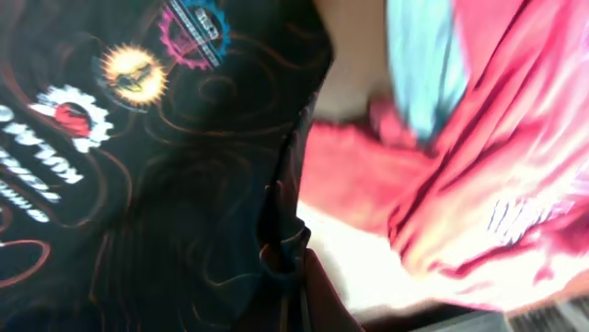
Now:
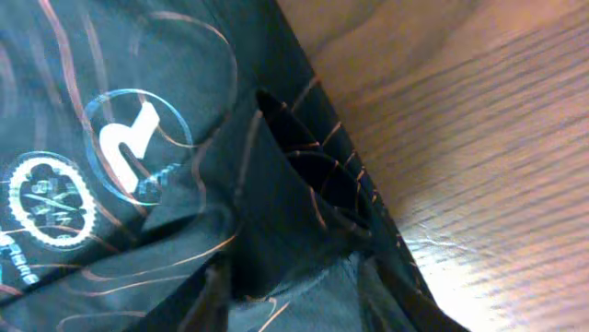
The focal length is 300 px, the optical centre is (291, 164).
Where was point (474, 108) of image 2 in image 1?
out of view
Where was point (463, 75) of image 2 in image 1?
out of view
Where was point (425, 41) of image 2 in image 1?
out of view
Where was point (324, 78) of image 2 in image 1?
out of view
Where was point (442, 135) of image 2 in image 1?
out of view
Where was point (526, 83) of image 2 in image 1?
out of view
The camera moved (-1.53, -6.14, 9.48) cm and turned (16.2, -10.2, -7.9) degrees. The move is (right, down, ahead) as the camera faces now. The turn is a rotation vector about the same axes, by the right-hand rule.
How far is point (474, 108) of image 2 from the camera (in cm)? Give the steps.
Match in image 1: out of view, so can't triangulate
Estimated depth ~ 8.9 cm
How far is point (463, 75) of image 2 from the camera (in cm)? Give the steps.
Match in image 1: out of view, so can't triangulate
Estimated depth ~ 8.7 cm
